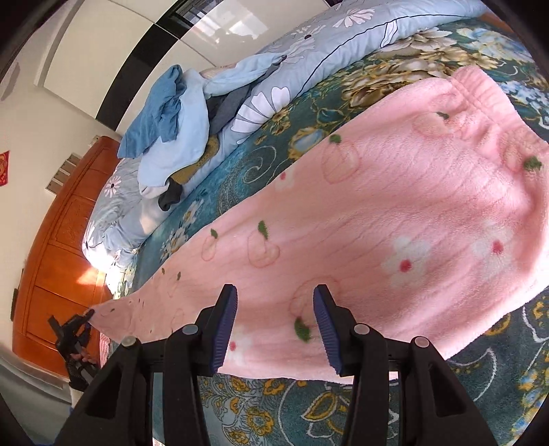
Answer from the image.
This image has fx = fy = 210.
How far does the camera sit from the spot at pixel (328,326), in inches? Its depth is about 3.4in.
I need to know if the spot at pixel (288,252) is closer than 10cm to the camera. no
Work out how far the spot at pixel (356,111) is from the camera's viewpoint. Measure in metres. 0.236m.
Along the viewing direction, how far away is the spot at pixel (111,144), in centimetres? Approximately 120.6cm.
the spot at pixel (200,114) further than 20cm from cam yes
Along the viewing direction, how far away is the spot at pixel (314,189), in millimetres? Close to 182mm.
